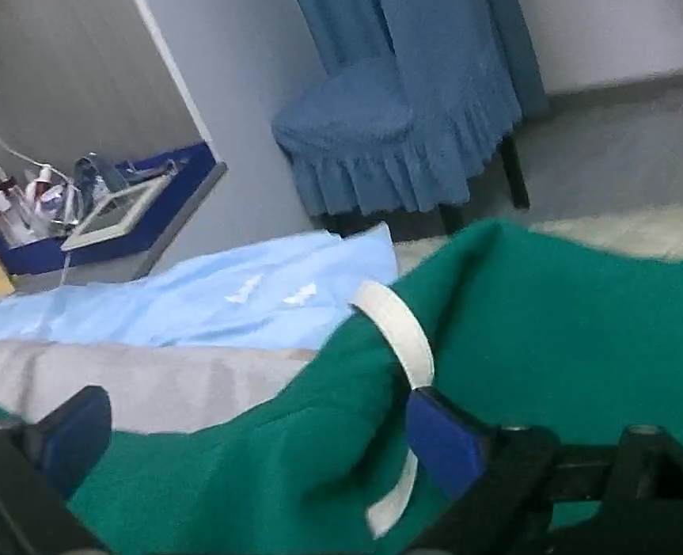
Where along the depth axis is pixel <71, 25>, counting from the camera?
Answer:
Approximately 37.6 inches
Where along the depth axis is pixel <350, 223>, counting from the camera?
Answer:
Approximately 56.8 inches
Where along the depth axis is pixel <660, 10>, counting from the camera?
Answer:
Approximately 60.9 inches
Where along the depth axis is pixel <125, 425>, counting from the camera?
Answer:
Approximately 12.9 inches
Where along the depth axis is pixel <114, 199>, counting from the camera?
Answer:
Approximately 37.2 inches
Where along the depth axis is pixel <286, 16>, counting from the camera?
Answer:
Approximately 59.6 inches
